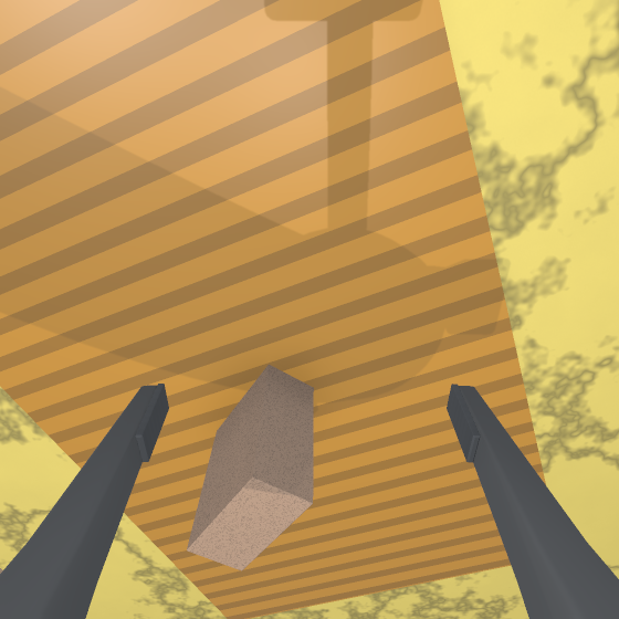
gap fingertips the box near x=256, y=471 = 9 centimetres
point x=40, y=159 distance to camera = 24 centimetres
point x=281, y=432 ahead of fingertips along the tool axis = 7 centimetres
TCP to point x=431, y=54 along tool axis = 12 centimetres
